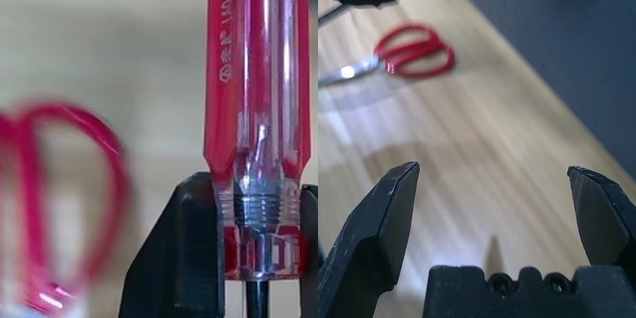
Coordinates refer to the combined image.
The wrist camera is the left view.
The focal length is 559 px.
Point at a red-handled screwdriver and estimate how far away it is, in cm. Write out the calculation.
Position in the image: (256, 58)
Opposite edges: (204, 124), (310, 124)
Apparent span = 310 - 204 = 106 px
Physical span ~ 2.3 cm
Depth = focal length * physical span / apparent span = 559 * 2.3 / 106 = 12.1 cm
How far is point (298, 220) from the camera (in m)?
0.116
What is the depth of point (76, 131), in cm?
22.9
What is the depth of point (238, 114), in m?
0.119
